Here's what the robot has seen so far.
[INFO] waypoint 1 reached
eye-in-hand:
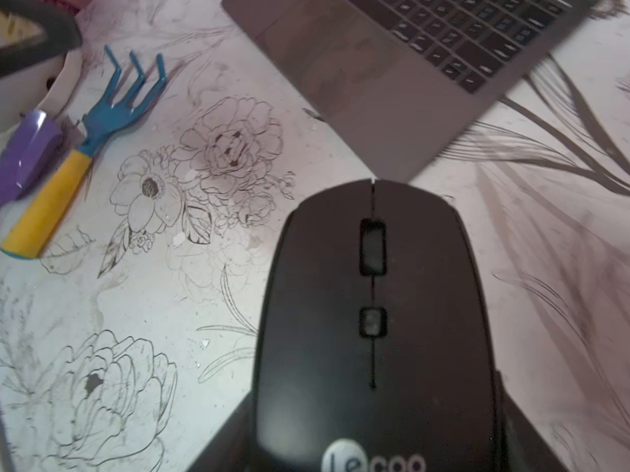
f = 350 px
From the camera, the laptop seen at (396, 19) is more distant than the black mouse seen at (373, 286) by 204 millimetres.
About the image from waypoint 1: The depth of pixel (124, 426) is 278 millimetres.
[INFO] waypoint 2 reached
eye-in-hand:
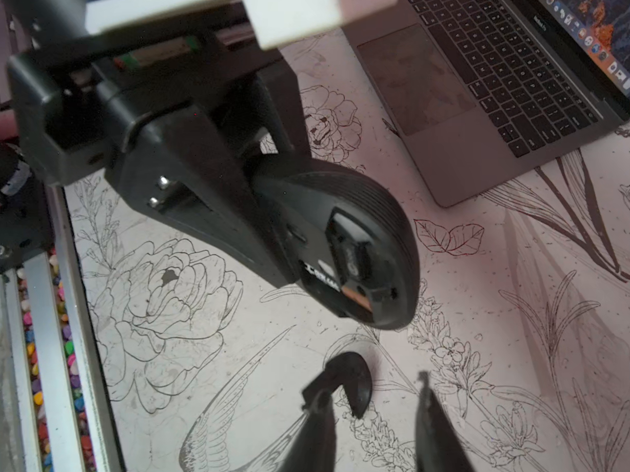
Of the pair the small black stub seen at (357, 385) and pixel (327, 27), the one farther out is the small black stub seen at (357, 385).
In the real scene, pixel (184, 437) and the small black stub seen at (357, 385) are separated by 142 millimetres, point to point.
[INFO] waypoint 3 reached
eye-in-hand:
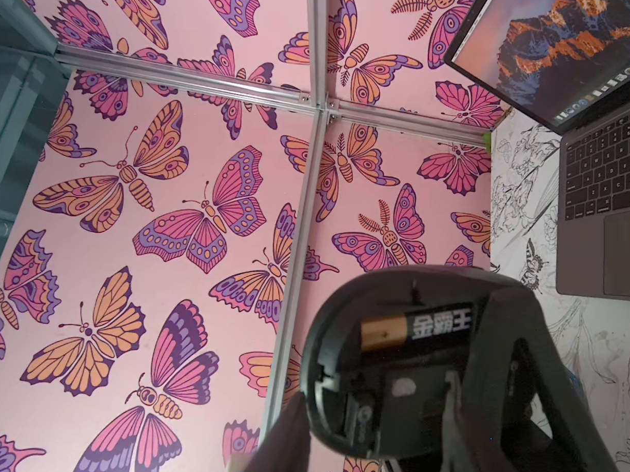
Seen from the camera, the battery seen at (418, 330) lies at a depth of 110 millimetres.
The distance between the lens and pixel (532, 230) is 513 millimetres.
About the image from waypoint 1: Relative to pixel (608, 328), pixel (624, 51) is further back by 38 millimetres.
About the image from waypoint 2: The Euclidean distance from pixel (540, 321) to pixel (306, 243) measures 248 millimetres.
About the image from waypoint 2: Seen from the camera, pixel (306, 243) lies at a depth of 131 millimetres.
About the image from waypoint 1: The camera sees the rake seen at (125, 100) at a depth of 396 millimetres.
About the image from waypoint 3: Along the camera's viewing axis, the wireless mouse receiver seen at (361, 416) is 108 millimetres out.
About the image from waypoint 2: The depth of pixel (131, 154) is 129 millimetres.
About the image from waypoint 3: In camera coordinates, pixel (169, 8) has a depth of 635 millimetres.
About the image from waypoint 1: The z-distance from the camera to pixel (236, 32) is 379 millimetres.
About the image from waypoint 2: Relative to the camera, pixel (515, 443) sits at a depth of 249 millimetres.
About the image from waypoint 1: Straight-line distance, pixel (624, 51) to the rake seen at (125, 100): 461 millimetres.
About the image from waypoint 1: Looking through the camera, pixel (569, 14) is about 228 millimetres away.
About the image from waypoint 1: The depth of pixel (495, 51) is 243 millimetres.
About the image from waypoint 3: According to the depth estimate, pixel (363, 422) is 109 millimetres from the camera.
